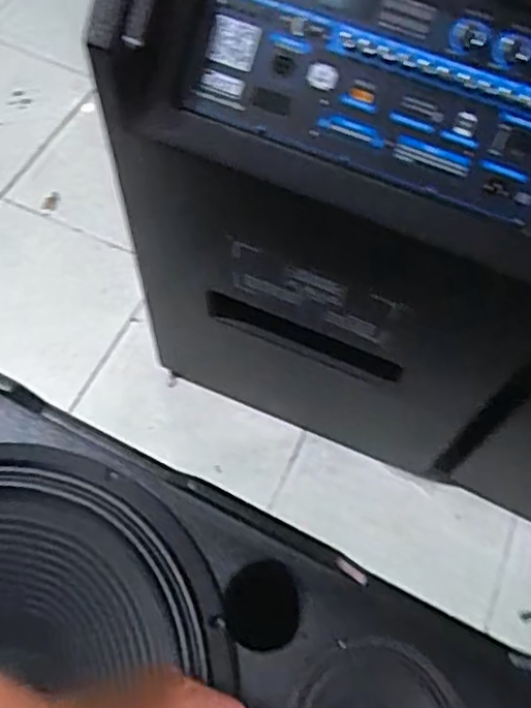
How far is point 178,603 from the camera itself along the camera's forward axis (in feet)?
2.173

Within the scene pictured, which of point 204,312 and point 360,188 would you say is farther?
point 204,312

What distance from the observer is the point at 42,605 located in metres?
0.671

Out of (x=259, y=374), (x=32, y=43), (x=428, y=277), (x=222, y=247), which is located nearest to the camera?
(x=428, y=277)

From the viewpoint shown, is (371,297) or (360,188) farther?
(371,297)

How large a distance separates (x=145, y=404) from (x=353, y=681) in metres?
0.752

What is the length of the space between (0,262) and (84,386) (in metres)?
0.337

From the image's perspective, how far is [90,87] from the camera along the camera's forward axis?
5.313ft

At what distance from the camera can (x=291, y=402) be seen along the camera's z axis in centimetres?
119.5

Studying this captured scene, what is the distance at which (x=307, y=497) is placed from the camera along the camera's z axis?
1.203 metres

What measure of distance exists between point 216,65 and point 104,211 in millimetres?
863

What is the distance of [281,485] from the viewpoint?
1215 mm

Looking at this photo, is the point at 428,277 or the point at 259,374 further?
the point at 259,374

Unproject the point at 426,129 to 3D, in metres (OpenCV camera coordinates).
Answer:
(0.157, -0.220, 0.641)

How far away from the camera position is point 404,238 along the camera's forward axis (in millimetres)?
698

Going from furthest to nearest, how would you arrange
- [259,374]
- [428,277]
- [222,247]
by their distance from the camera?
[259,374], [222,247], [428,277]

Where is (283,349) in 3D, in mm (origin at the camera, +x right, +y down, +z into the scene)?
(28, -7, 1034)

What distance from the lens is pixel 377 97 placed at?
2.106ft

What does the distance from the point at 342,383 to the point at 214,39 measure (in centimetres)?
55.6

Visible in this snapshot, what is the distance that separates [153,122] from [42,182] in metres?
0.868

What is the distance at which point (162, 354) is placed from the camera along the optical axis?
126.4 centimetres

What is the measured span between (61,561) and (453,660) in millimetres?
374

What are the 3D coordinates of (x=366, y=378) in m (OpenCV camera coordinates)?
(0.148, 0.035, 0.994)
